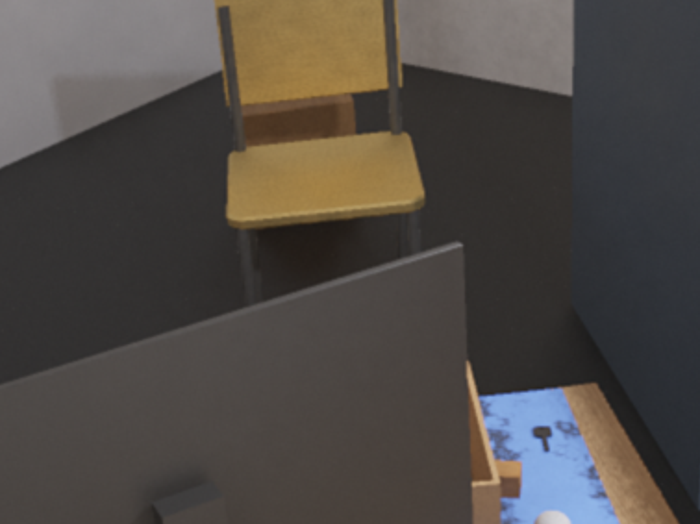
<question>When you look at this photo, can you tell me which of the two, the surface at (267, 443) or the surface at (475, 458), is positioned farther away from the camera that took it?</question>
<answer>The surface at (475, 458).</answer>
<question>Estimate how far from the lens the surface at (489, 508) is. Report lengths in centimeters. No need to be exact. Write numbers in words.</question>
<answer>One hundred forty-three centimetres.</answer>
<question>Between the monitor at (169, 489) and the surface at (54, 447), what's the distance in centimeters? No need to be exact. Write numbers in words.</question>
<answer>Eleven centimetres.</answer>
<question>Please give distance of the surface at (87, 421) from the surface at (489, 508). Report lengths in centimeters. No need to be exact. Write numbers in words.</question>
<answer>Forty-nine centimetres.</answer>
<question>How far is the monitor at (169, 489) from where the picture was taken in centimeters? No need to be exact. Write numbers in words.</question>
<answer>One hundred sixteen centimetres.</answer>
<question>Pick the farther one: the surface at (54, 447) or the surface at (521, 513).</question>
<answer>The surface at (521, 513).</answer>
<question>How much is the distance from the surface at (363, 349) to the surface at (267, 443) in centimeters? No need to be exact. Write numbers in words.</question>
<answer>Eleven centimetres.</answer>
